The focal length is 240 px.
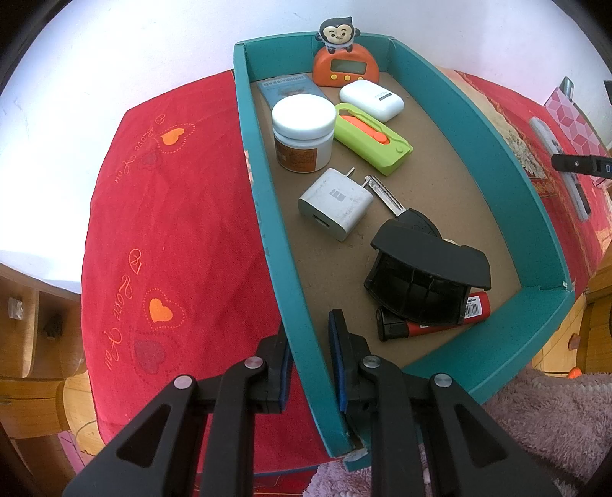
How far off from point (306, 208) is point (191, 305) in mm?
94

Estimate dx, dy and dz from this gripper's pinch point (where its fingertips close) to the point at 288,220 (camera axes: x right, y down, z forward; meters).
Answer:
(-0.013, -0.058, 0.016)

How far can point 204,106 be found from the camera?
189 millimetres

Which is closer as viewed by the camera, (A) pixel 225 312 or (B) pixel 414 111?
(A) pixel 225 312

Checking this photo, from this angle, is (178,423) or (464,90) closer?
(178,423)

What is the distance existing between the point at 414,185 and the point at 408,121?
0.265ft

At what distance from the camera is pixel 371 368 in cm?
7.2

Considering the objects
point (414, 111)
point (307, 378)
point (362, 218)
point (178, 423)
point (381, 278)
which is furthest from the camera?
point (414, 111)

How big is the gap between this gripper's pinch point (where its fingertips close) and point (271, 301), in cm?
2.3

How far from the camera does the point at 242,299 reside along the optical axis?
0.132 metres

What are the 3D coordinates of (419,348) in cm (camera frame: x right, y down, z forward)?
(6.6, 5.6, 12.1)

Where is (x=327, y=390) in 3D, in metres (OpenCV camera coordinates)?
(0.006, 0.047, 0.071)

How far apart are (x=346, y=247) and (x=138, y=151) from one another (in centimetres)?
22.5

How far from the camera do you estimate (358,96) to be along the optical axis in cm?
16.5

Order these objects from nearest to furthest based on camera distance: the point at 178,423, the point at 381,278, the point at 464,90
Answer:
the point at 178,423 < the point at 381,278 < the point at 464,90

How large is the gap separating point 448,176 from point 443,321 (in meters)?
0.126

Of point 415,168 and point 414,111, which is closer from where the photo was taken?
point 415,168

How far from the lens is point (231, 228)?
146 millimetres

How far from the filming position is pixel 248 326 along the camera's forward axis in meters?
0.128

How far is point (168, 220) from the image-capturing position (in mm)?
148

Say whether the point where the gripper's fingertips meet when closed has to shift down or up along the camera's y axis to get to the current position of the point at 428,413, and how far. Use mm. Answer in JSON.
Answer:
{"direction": "down", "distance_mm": 17}

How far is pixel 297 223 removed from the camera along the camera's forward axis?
5.77 inches

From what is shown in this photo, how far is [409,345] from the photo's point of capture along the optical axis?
0.122m

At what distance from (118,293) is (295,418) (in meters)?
0.153

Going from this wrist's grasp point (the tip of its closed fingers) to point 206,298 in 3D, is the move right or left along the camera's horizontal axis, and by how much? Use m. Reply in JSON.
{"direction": "left", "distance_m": 0.063}

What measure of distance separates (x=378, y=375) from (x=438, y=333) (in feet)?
0.263

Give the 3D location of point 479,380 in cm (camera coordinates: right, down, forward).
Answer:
(7.4, 5.4, 7.0)
